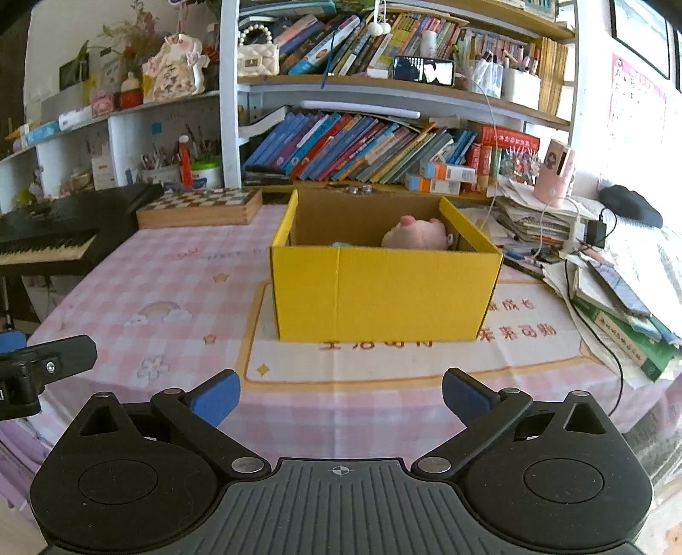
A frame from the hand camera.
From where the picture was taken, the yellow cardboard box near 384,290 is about 320 mm away.
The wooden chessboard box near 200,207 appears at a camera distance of 620 mm.
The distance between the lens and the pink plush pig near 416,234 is 419 mm.
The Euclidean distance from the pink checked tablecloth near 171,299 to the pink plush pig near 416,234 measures 357 mm.
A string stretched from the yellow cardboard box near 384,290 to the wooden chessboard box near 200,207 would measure 494 mm.
